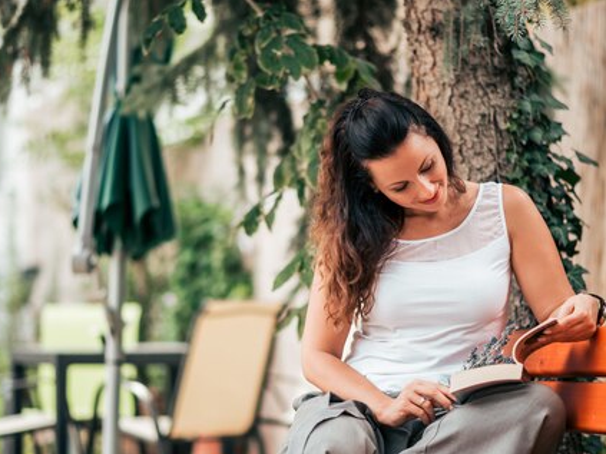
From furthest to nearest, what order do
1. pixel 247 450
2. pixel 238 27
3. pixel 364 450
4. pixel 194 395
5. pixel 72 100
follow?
pixel 72 100 → pixel 247 450 → pixel 194 395 → pixel 238 27 → pixel 364 450

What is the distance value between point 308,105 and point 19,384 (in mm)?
3356

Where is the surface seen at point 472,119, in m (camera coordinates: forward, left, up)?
(4.15, -0.45, 0.29)

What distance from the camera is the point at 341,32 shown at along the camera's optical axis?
567cm

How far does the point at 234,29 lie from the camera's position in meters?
5.81

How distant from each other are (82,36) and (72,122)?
22.9 feet

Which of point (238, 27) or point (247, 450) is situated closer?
point (238, 27)

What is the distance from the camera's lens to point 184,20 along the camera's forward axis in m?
4.48

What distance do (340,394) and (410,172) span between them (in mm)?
519

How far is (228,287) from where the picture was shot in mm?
10279

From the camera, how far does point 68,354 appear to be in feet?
22.9

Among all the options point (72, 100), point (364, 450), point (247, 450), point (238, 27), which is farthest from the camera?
point (72, 100)

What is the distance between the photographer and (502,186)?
11.6 feet

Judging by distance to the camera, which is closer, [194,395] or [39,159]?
[194,395]

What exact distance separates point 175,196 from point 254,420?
4.71 m

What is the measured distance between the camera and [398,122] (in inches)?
133

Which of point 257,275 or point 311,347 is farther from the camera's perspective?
point 257,275

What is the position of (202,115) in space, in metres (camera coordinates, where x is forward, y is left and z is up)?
(6.28, 0.41, 0.45)

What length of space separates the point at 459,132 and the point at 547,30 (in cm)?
208

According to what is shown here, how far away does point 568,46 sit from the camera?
598 cm

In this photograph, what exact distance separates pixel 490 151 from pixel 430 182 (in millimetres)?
834

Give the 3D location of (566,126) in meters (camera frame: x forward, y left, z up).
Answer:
(5.92, -1.01, 0.38)

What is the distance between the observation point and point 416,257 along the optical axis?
350 cm
